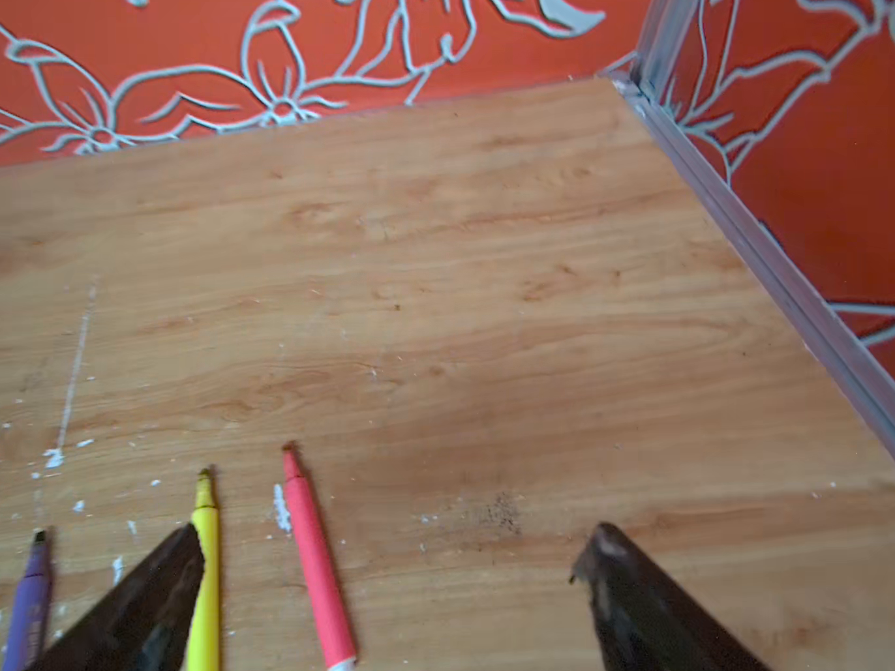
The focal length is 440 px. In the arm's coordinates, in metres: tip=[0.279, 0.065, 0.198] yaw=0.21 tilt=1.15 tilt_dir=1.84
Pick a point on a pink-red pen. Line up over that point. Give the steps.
Pink-red pen: pixel (317, 568)
Going straight down, the gripper lands at: (433, 623)
Offset right in the image ≈ -0.062 m
Offset up in the image ≈ 0.024 m
Image right, in the arm's axes = (cos(yaw), sin(yaw)) = (cos(0.21), sin(0.21)) = (0.978, 0.208)
Image up, in the arm's axes = (-sin(yaw), cos(yaw)) = (-0.208, 0.978)
Move = offset right * image right + offset up * image up = -0.062 * (0.978, 0.208) + 0.024 * (-0.208, 0.978) = (-0.066, 0.011) m
Target = tip + move = (0.279, 0.065) + (-0.066, 0.011) = (0.213, 0.076) m
Length of the move = sqrt((-0.066)^2 + 0.011^2) = 0.067 m
Lined up before moving (within 0.02 m)? 0.067 >= 0.02, so no
